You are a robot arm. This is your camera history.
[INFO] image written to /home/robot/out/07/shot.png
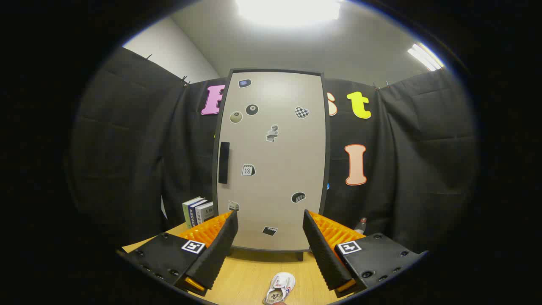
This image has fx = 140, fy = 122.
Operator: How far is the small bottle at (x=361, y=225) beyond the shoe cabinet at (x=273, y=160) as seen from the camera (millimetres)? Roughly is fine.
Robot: Around 145 millimetres, I think.
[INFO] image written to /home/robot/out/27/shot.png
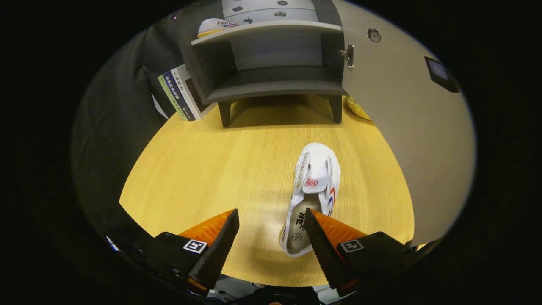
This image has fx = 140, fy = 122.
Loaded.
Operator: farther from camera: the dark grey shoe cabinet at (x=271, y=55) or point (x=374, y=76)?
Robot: It's the dark grey shoe cabinet at (x=271, y=55).
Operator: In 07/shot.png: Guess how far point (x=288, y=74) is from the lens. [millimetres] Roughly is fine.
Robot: Close to 443 millimetres.
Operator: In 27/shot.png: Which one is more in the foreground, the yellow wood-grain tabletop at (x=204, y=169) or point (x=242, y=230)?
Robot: The closer one is point (x=242, y=230).
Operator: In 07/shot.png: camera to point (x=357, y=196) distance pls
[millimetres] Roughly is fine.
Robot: Somewhere near 833 millimetres.
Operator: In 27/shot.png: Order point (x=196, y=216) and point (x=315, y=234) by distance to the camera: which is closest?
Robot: point (x=315, y=234)
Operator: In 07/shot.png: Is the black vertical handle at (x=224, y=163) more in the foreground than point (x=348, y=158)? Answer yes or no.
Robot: Yes
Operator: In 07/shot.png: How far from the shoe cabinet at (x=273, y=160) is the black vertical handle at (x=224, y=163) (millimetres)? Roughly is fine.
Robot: About 158 millimetres apart.
